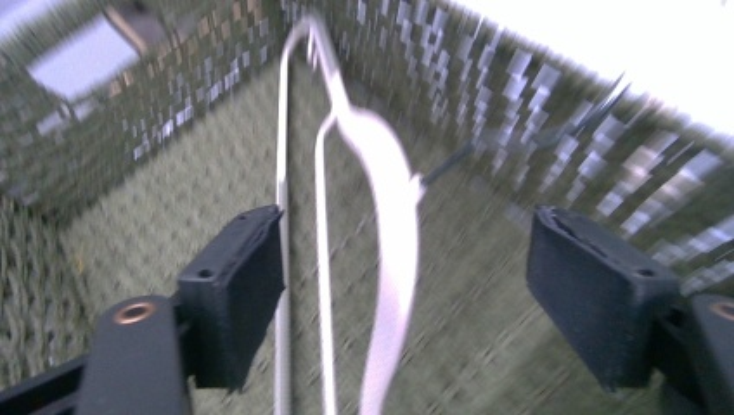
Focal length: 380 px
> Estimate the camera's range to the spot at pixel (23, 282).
22.7 cm
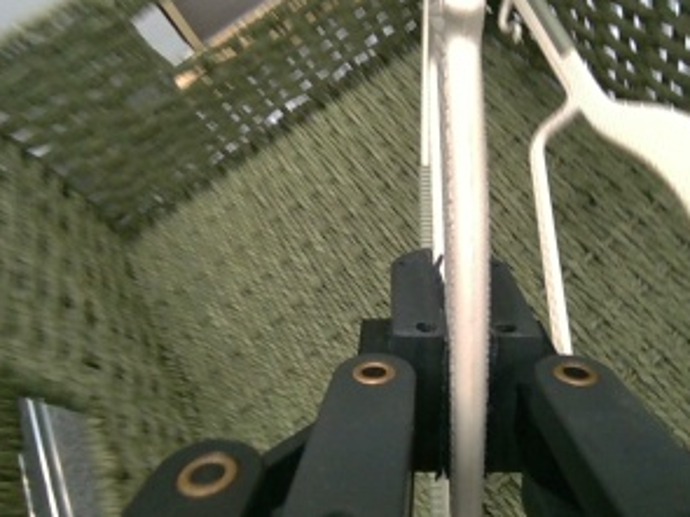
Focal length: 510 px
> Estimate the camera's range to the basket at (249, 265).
27.9 cm
